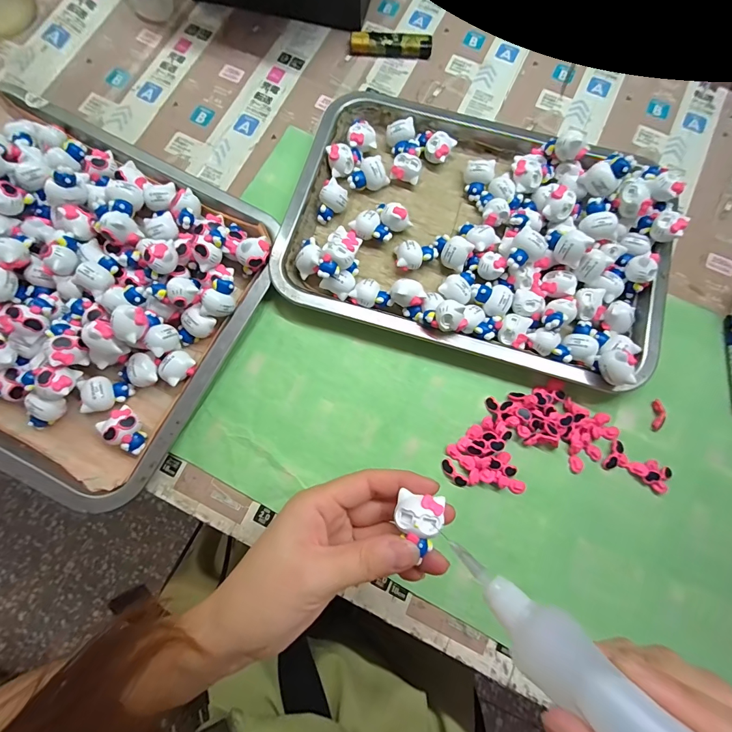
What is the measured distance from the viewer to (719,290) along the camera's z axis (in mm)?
325

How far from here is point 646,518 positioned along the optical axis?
280mm

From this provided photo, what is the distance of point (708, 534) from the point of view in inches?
10.83

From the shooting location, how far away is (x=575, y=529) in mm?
277

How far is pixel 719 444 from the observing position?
11.54 inches

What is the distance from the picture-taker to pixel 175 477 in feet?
0.933

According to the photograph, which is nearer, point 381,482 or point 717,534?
point 381,482

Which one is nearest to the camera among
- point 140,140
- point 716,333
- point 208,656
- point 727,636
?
point 208,656

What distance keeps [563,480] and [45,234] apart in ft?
1.472

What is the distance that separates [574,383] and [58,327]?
386 mm

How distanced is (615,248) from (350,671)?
0.414 meters

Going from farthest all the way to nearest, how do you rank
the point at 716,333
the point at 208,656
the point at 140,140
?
the point at 140,140
the point at 716,333
the point at 208,656

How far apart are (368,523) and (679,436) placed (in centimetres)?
25.6

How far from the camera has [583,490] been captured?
28.3cm

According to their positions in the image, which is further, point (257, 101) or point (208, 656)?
point (257, 101)

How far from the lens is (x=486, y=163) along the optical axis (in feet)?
1.057

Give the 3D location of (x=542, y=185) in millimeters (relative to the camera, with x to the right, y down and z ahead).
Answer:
(149, -153, 318)

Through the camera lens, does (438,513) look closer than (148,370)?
Yes

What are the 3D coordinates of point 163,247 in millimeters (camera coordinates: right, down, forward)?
(-149, -88, 278)

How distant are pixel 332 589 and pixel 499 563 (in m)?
0.148

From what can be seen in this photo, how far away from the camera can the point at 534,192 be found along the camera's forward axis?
0.321 meters

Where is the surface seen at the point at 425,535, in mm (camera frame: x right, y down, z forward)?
(30, 85, 189)

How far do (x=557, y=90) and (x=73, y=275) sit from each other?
1.524 feet
